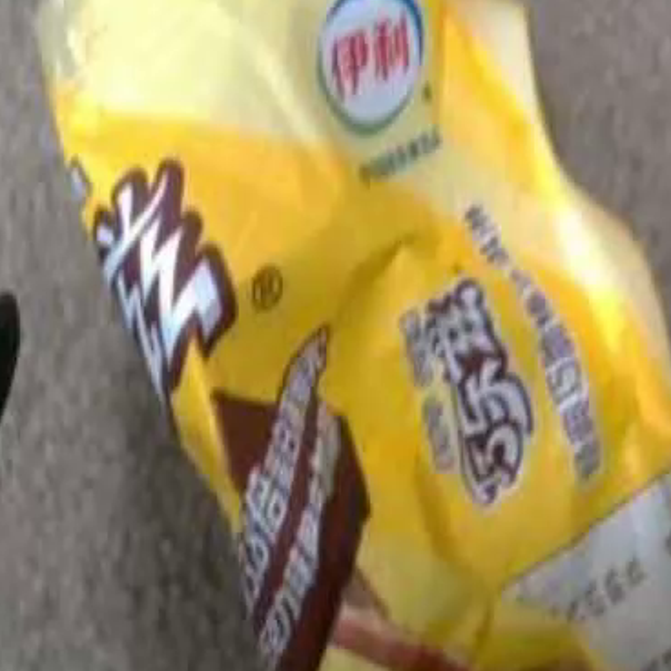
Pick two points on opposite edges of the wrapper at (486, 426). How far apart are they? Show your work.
Real size ≈ 6.8 cm
Edge pixels: (235, 545), (669, 341)
Size in the image = √((669 − 235)² + (545 − 341)²) = 480 px
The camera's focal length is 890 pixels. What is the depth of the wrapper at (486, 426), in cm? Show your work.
Depth = focal length × real size / size in the image = 890 × 6.8 / 480 = 12.6 cm
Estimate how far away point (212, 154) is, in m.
0.113
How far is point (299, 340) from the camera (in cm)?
11.4
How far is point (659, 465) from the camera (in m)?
0.128
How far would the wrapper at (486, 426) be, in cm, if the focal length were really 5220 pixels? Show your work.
Depth = focal length × real size / size in the image = 5220 × 6.8 / 480 = 74.0 cm
